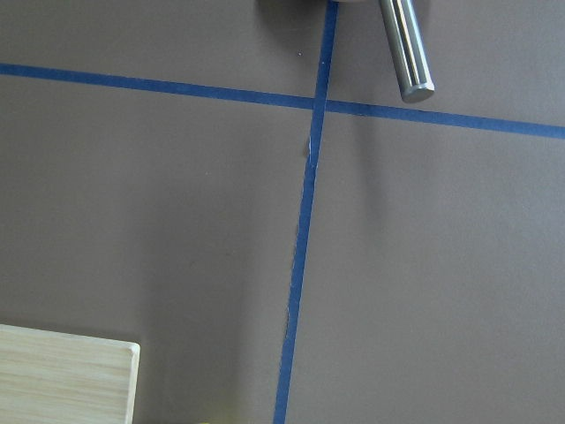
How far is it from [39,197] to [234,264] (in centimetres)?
18.5

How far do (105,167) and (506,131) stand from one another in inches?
13.91

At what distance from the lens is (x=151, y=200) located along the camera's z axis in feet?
1.185

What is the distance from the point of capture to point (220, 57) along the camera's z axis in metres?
0.362

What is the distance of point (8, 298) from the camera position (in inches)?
14.26

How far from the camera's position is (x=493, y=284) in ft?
1.155

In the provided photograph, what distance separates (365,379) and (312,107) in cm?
24.1

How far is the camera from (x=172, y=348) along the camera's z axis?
14.09 inches

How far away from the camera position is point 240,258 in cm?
35.8

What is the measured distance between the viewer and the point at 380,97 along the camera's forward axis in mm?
358

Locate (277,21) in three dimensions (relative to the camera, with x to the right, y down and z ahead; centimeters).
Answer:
(-0.5, -16.7, 36.2)

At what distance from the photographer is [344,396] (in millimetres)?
353

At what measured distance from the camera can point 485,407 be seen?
350 mm

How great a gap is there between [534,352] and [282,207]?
0.822ft

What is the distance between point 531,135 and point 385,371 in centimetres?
24.1

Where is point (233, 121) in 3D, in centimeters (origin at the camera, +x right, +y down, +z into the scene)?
(-4.4, -7.9, 36.1)

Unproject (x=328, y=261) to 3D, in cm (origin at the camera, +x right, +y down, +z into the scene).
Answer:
(3.9, 4.4, 35.6)

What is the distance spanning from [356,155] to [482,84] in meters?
0.126
